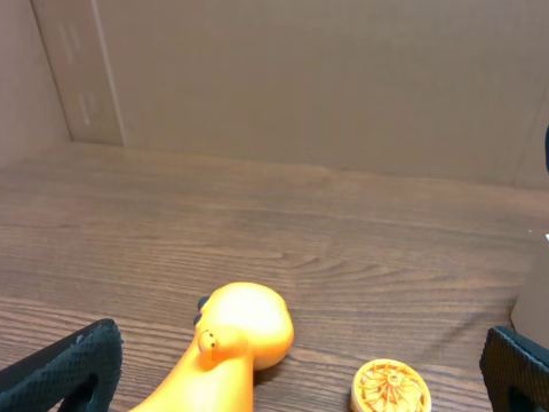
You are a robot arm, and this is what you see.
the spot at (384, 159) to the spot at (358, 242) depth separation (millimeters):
157
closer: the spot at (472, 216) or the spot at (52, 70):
spot at (472, 216)
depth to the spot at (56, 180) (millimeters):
572
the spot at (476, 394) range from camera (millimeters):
259
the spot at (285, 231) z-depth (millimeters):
450
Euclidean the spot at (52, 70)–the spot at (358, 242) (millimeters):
586
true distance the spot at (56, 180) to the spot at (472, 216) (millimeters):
596
